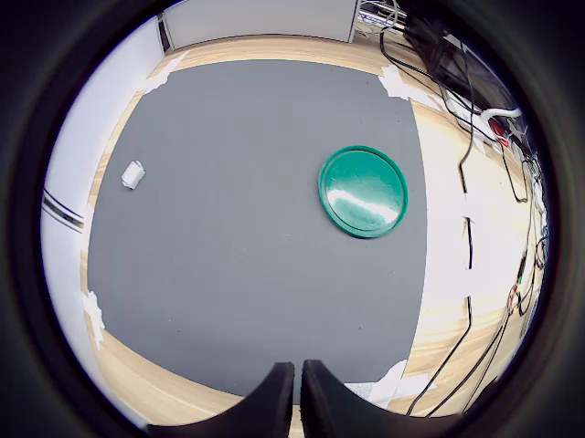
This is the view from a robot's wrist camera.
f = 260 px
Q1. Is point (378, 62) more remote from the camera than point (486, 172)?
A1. Yes

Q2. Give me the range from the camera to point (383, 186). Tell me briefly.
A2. The depth of point (383, 186) is 22.5 centimeters.

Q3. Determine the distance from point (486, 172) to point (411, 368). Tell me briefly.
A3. Measured in 3D, the distance from point (486, 172) to point (411, 368) is 27.6 centimeters.

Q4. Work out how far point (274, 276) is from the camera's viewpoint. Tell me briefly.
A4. The estimated depth of point (274, 276) from the camera is 21.0 centimeters.

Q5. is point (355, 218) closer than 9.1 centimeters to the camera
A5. No

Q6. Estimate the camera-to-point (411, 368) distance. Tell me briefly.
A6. From the lens, point (411, 368) is about 18.8 centimeters away.

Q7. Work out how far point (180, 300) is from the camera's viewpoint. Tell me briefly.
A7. Point (180, 300) sits 20.3 centimeters from the camera.

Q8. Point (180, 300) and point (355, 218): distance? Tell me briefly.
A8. A string stretched from point (180, 300) to point (355, 218) would measure 17.2 centimeters.

